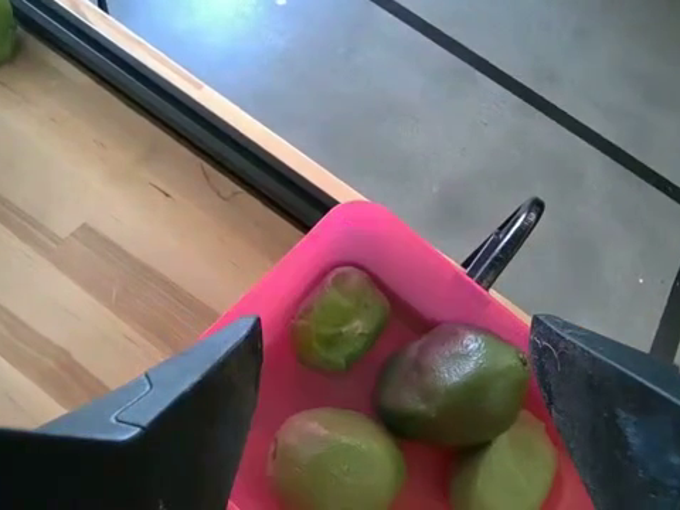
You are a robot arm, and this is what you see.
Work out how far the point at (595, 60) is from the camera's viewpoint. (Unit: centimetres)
176.4 centimetres

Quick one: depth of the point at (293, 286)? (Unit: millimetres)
210 millimetres

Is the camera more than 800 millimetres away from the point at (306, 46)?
yes

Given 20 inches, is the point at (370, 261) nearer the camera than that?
yes

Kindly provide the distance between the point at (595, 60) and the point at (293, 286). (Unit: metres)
2.028 metres

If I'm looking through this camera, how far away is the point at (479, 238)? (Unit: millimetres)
1318 millimetres

